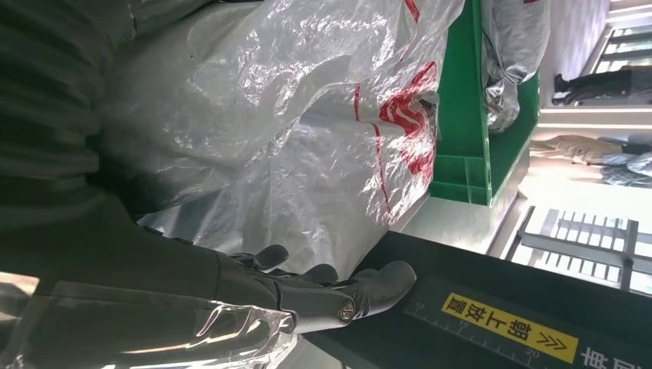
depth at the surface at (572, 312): 9.7 in.
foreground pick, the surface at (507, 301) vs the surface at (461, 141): The surface at (507, 301).
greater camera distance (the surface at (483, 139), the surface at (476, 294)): The surface at (483, 139).
